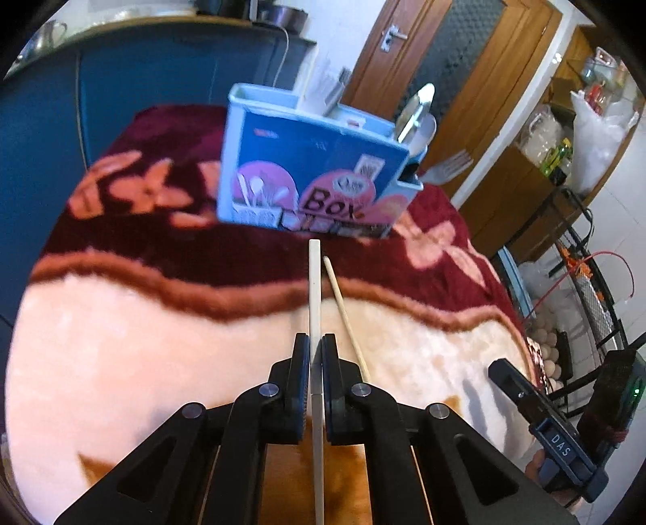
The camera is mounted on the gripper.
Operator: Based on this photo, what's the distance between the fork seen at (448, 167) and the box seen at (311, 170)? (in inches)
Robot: Approximately 5.7 in.
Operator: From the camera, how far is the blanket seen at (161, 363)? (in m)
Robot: About 0.125 m from the camera.
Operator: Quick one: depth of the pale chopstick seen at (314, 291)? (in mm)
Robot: Maybe 135 mm.
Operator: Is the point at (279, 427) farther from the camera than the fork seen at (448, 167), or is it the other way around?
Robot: My answer is the fork seen at (448, 167).
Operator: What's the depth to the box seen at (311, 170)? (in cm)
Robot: About 17.0 cm.
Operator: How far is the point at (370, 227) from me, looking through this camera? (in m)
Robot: Approximately 0.247 m.
